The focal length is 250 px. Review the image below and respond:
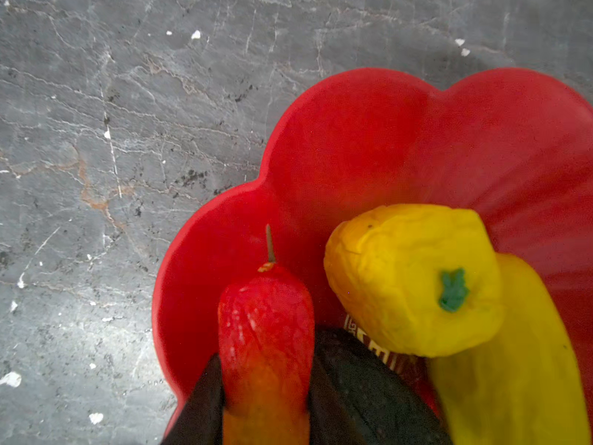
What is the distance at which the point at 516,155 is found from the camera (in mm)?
136

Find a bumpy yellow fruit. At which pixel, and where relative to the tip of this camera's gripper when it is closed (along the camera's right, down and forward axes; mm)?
(413, 277), offset (56, -30, 6)

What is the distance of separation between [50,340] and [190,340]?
3.92 inches

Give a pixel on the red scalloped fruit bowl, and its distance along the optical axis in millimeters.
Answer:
(424,134), 131 millimeters

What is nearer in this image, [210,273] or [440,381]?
[210,273]

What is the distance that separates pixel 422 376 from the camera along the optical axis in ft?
0.48

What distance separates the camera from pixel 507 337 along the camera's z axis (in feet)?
0.40

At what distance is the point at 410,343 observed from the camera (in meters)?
0.10

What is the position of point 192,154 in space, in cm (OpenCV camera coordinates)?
(-6.4, -3.8, 14.4)

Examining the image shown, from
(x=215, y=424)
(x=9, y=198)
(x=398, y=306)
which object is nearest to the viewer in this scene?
(x=215, y=424)

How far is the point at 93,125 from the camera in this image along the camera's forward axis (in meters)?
0.13

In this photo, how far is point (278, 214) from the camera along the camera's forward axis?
0.384 ft

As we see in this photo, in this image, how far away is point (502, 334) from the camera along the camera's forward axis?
0.12 meters

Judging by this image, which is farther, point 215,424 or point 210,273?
point 210,273

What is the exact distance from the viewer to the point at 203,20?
146mm

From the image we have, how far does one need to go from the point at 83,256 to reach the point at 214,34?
14.7 centimetres

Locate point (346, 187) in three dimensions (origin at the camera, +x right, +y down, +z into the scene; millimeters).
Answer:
(25, -17, 136)

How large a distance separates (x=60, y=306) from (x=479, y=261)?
0.21 meters

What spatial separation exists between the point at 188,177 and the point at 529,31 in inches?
9.49

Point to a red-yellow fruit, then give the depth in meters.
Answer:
(266,327), 0.072 meters
